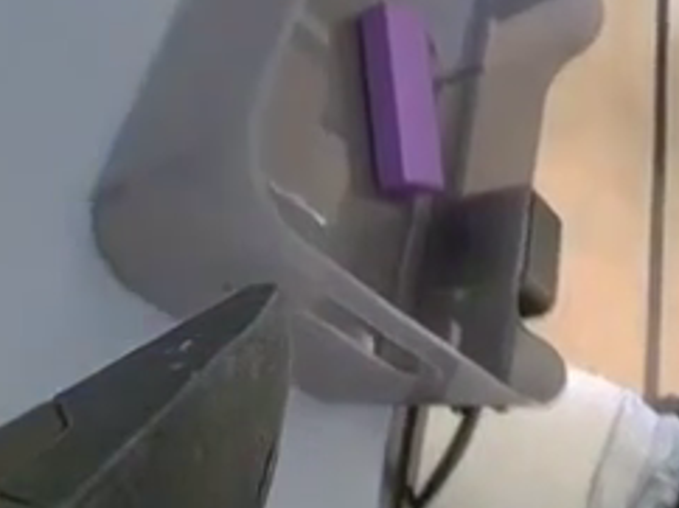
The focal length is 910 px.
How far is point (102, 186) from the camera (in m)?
0.263
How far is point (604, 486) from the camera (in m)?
0.734
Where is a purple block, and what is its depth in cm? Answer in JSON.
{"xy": [391, 26], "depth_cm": 37.1}
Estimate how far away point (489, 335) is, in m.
0.323
